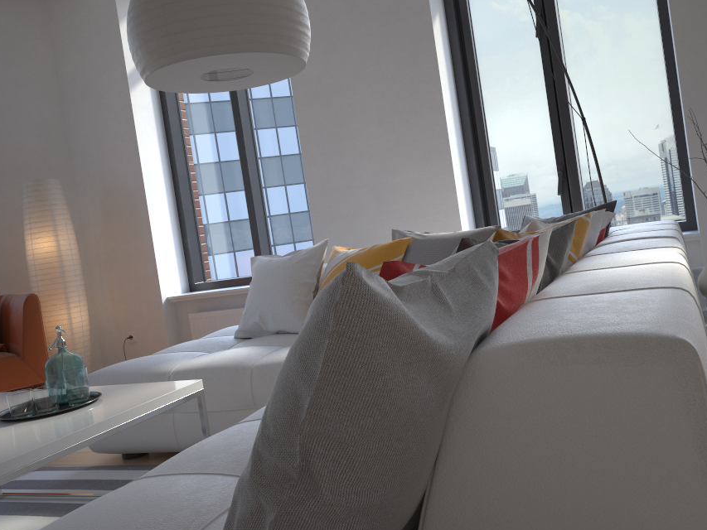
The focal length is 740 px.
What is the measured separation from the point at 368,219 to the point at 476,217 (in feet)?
2.32

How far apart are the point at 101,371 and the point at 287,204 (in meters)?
2.36

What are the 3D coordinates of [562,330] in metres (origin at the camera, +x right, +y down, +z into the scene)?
(0.25, 0.08, 0.89)

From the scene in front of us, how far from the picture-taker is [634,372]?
2.68ft

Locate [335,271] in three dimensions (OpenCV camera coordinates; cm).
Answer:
(-9, 3, 353)

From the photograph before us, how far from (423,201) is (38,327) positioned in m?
2.43

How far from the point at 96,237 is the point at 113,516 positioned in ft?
14.9

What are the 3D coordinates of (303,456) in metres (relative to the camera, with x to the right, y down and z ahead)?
(-0.05, 0.20, 0.79)

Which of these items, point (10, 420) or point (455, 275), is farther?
point (10, 420)

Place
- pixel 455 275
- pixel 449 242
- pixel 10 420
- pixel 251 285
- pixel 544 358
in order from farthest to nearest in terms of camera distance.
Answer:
pixel 251 285, pixel 449 242, pixel 10 420, pixel 455 275, pixel 544 358

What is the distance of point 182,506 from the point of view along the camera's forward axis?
4.44 feet

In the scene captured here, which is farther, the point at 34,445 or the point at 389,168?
the point at 389,168

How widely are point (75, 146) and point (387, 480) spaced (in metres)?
5.33

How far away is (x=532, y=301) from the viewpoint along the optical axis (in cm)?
125

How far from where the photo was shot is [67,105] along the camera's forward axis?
5.56 metres

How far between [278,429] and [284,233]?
4.68 m

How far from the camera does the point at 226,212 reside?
5645mm

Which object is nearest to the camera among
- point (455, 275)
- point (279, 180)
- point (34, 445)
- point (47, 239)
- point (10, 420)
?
point (455, 275)

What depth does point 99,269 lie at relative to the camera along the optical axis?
5.60 meters

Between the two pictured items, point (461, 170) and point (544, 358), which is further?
point (461, 170)

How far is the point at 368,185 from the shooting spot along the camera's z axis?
466cm

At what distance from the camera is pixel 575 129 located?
456 centimetres

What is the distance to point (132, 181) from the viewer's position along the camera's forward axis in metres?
5.39
